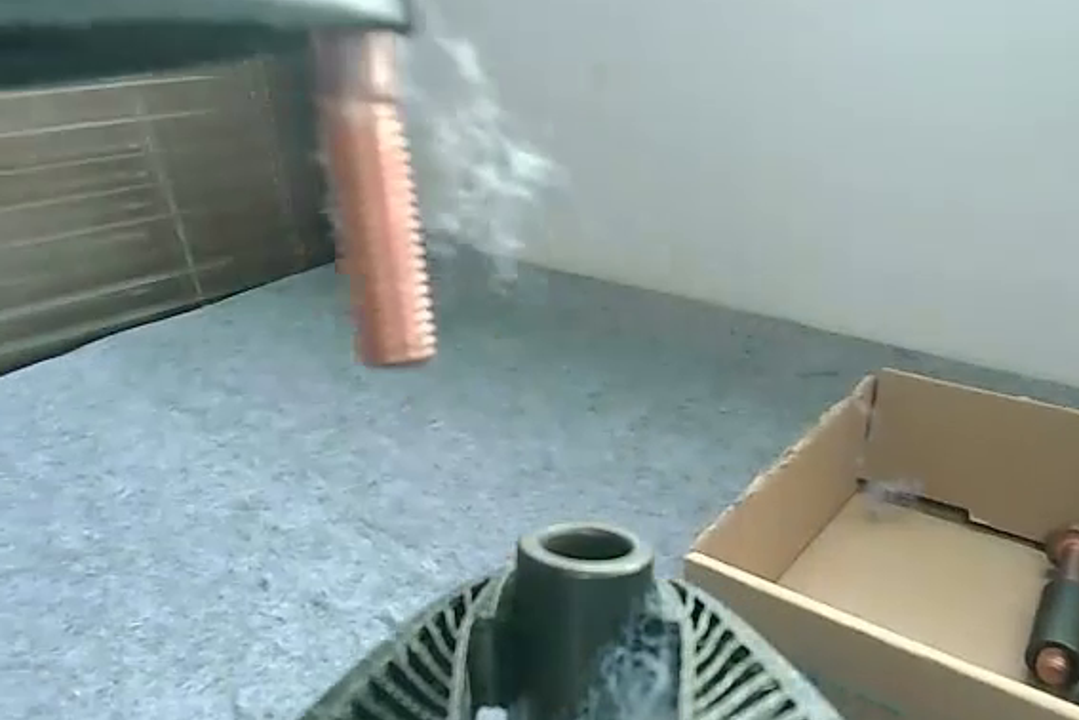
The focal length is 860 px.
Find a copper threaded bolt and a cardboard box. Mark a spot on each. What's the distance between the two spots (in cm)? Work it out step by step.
Copper threaded bolt: pixel (377, 235), depth ~ 10.5 cm
Cardboard box: pixel (902, 606), depth ~ 31.1 cm
Offset in the image plane ~ 15.7 cm
Depth offset = 31.1 - 10.5 = 20.6 cm
Straight-line distance = sqrt(offset in the image plane**2 + depth offset**2) = sqrt(15.7**2 + 20.6**2) = 25.9 cm
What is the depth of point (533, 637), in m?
0.109
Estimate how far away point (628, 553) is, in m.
0.115
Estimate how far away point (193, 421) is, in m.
0.486
